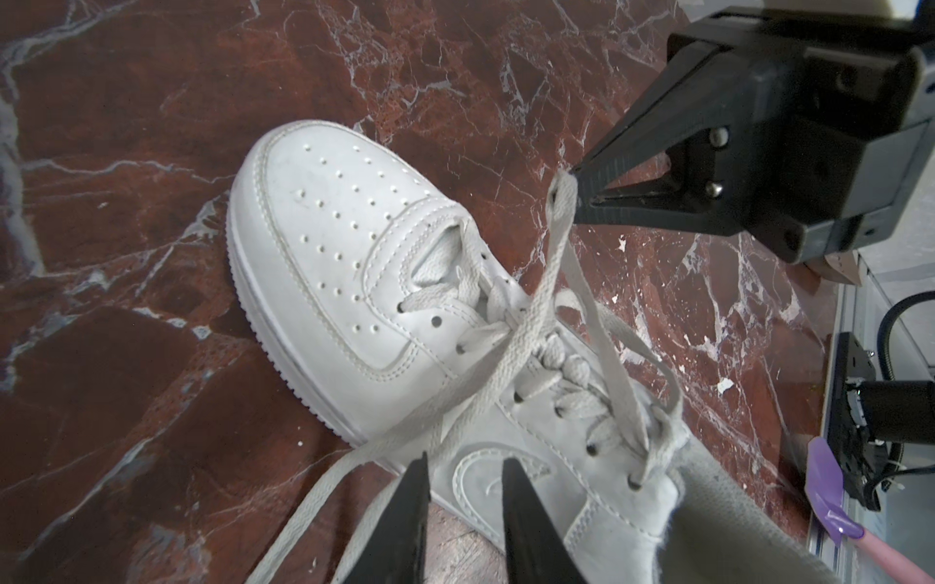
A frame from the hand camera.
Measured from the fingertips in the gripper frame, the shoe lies 21 mm left, 20 mm up and 39 mm forward.
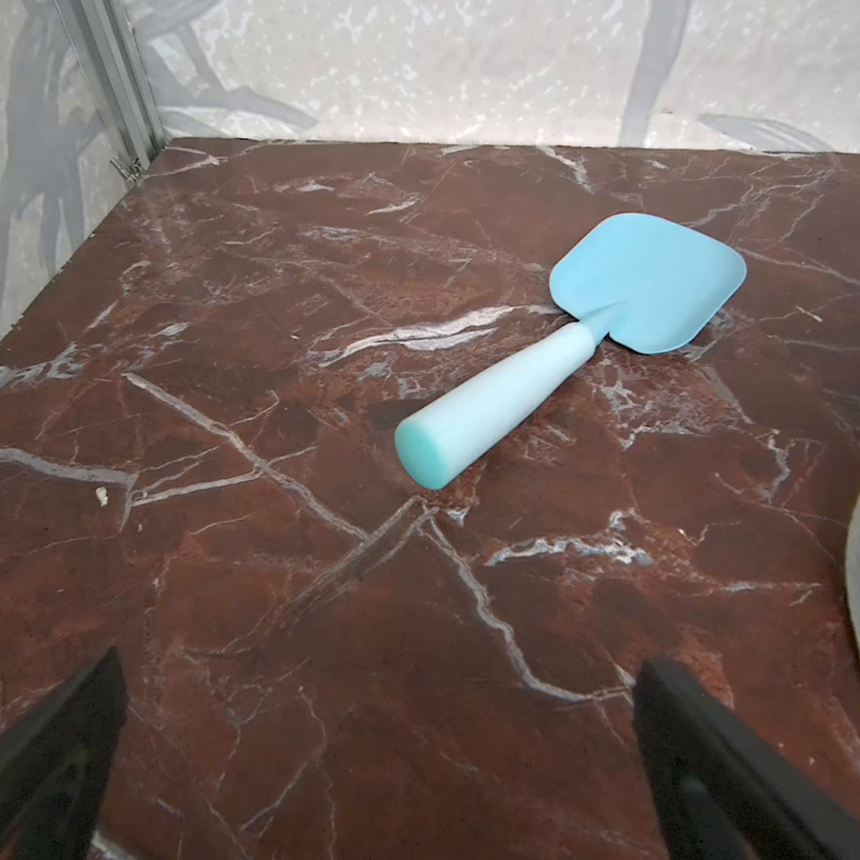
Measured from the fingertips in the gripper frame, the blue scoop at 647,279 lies 133 mm right, 18 mm up and 184 mm forward.
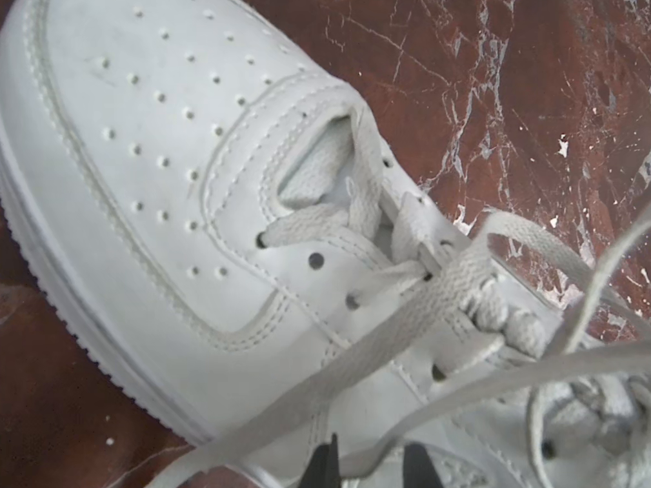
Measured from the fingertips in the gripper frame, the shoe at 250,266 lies 28 mm left, 32 mm up and 28 mm forward.
